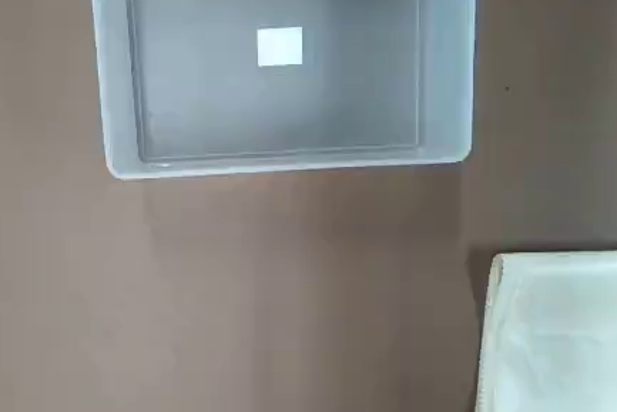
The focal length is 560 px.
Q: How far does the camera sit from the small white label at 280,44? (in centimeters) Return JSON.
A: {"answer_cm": 56.3}
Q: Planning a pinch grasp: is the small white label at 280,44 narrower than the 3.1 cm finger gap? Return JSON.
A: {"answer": false}
